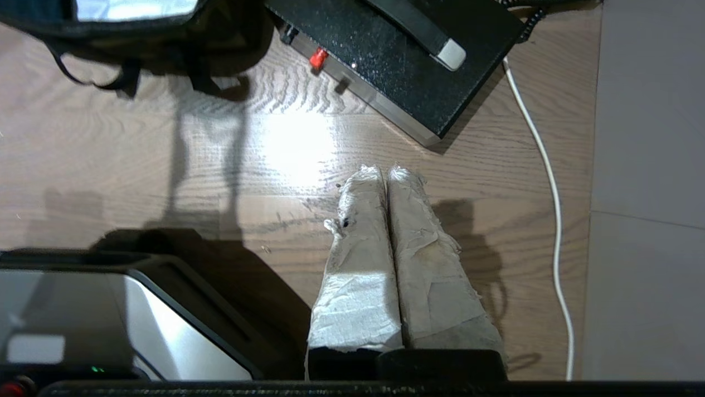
Give me the range from the camera to point (592, 143). Tell me briefly.
Answer:
57.0 cm or so.
Give me the range from the camera to point (199, 44). Tell me briefly.
Answer:
49.8 cm or so.
Give me the range from the camera to the case near (401, 59). Tell me briefly.
Answer:
42.6 cm or so.
Give me the range from the camera to point (291, 147). Tell me briefly.
Answer:
58.6 cm or so.
Give me the range from the camera to point (112, 172). Tell me briefly.
Answer:
59.7 cm or so.
Give me the range from the camera to point (25, 103). Tell me briefly.
Answer:
59.2 cm or so.
How distant is point (25, 103) from the case near (401, 59)? Tell me briefly.
Answer:
About 61.7 cm, straight-line.
Find the distance between point (100, 164) and the camera. Tell me briefly.
Answer:
Roughly 59.6 cm.
